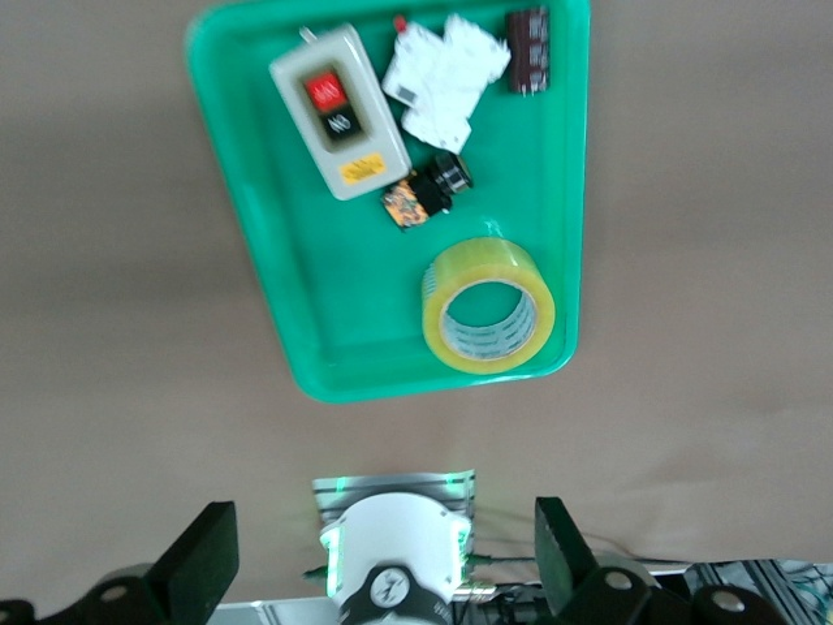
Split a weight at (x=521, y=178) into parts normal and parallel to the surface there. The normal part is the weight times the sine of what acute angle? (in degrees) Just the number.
89
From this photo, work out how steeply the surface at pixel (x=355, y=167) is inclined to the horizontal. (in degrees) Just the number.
5
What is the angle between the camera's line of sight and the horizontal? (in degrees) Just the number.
57
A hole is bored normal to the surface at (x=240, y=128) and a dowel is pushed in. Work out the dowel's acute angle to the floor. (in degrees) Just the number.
40
